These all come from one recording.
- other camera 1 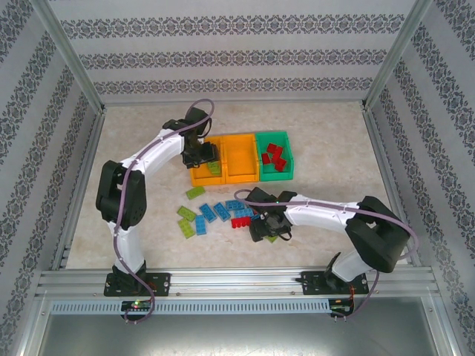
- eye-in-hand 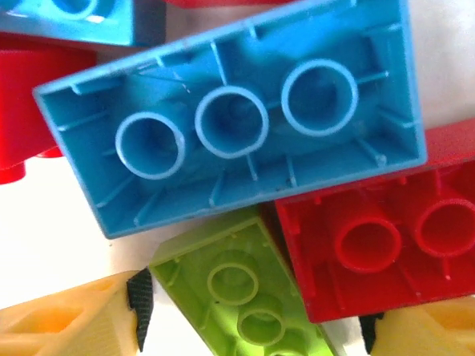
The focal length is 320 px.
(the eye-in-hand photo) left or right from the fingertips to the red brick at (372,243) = right
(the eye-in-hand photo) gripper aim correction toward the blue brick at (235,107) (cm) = 0.4 to the left and 5.4 up
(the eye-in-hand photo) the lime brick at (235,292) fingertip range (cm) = 1.2
